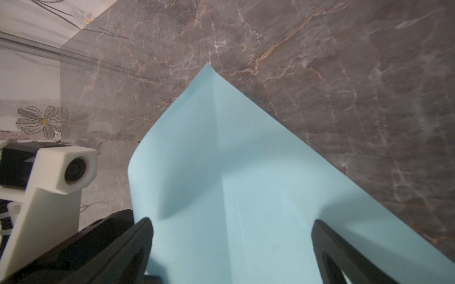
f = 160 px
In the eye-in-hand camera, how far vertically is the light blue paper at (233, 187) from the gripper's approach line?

Go 3 millimetres up.

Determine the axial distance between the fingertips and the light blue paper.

I'd say 30 millimetres.

